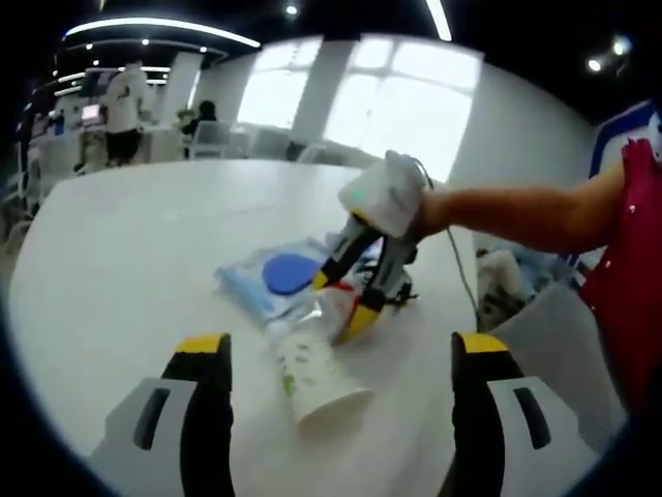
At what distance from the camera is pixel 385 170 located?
7.64 inches

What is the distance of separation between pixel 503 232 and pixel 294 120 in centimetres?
350.3

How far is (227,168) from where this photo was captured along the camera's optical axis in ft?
2.682

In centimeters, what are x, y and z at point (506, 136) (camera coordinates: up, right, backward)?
(116.6, 180.7, -165.7)

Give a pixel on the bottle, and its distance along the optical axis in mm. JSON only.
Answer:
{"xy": [329, 309], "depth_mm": 229}

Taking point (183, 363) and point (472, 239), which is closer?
point (183, 363)

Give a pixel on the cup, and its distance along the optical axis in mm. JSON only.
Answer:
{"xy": [310, 375], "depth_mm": 152}

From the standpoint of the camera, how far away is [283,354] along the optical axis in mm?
177

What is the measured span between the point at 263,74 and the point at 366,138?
2703 millimetres

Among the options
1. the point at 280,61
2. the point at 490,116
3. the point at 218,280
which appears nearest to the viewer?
the point at 218,280

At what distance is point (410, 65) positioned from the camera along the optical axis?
1971mm

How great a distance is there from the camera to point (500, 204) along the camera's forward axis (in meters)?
0.205

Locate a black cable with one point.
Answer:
[460,266]

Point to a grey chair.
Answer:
(548,320)

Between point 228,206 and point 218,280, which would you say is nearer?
point 218,280

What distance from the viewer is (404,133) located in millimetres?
2291

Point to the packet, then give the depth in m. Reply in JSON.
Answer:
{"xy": [274, 278], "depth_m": 0.309}

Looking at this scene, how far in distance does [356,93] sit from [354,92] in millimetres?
35

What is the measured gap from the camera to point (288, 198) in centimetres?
67.7

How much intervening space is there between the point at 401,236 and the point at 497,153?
8.040ft

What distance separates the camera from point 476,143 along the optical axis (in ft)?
6.180

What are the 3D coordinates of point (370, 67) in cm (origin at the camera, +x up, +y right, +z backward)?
(234.4, 41.1, -222.0)
